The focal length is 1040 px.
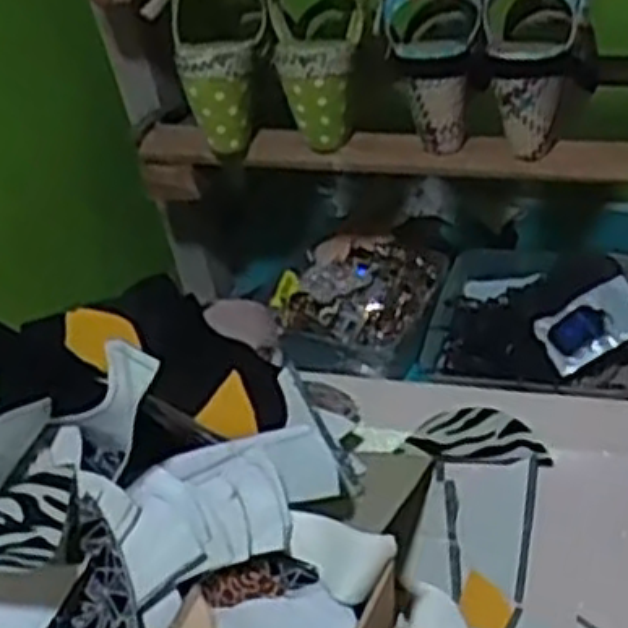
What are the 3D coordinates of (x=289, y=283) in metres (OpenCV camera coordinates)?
(-0.021, -0.028, 1.039)

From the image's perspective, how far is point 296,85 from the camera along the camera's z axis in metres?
0.836

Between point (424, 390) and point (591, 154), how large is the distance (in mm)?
232

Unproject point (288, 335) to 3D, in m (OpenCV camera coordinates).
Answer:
(-0.022, 0.021, 0.985)

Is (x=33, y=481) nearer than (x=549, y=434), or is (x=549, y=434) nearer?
(x=33, y=481)

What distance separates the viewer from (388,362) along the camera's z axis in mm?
995

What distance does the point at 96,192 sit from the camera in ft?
3.313

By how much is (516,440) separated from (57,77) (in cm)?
49.4

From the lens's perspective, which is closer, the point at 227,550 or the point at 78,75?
the point at 227,550

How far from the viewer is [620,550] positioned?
2.231ft

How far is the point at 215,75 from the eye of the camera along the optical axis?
83.4cm

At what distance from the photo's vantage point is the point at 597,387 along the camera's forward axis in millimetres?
907

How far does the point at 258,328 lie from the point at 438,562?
0.235 m

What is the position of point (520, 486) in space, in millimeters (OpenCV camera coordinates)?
(147, 123, 725)

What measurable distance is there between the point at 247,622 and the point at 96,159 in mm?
543

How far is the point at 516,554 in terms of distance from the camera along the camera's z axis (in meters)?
0.688

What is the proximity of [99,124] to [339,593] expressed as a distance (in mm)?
551

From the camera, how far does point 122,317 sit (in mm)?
741

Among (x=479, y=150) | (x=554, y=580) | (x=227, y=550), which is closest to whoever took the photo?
(x=227, y=550)

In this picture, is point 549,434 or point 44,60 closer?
point 549,434

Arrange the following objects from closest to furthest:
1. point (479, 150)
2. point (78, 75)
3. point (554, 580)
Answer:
1. point (554, 580)
2. point (479, 150)
3. point (78, 75)

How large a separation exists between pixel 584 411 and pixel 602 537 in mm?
112

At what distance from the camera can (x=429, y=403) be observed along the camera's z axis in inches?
32.15
